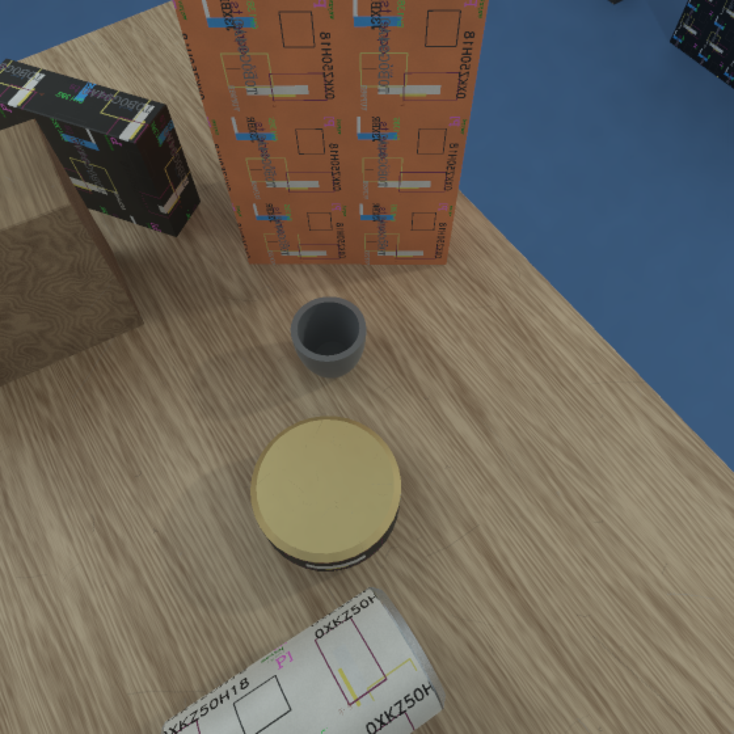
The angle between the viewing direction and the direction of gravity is 27 degrees.
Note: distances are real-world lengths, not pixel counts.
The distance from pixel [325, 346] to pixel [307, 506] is 0.123 meters.
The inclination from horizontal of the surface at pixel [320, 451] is 0 degrees.
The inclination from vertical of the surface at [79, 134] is 0 degrees.
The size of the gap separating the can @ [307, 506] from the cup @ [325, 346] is 0.032 meters.
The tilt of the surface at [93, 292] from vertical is 0 degrees.
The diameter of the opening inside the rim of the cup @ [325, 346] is 0.039 meters.
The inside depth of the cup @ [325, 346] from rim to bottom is 0.038 meters.
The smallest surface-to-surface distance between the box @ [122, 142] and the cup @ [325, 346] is 0.135 meters.
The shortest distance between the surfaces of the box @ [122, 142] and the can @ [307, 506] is 0.192 meters.
